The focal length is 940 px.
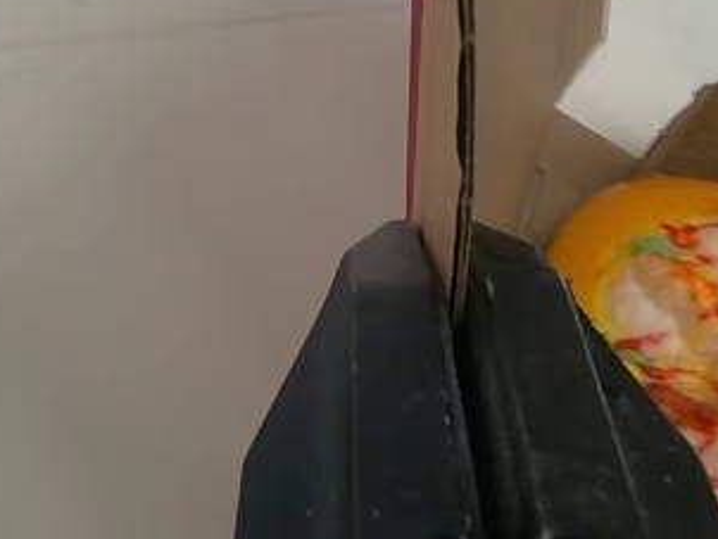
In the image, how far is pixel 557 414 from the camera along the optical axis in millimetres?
66

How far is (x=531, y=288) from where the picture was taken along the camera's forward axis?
77mm

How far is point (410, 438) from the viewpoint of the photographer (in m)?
0.064

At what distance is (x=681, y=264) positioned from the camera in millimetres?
237

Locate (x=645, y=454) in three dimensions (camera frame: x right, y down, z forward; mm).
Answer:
(20, 12, 65)

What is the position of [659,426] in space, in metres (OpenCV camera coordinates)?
(0.021, 0.011, 0.068)

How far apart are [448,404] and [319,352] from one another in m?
0.011

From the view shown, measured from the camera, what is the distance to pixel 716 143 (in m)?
0.290

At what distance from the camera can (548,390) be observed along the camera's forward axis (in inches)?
2.68

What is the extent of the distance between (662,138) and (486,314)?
236 millimetres

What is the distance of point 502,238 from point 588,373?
0.017m

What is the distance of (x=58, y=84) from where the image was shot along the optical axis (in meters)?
0.245

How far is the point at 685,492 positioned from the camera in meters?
0.064

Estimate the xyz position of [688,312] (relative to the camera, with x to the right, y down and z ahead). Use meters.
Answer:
(0.080, 0.010, 0.229)

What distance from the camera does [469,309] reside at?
3.00 inches
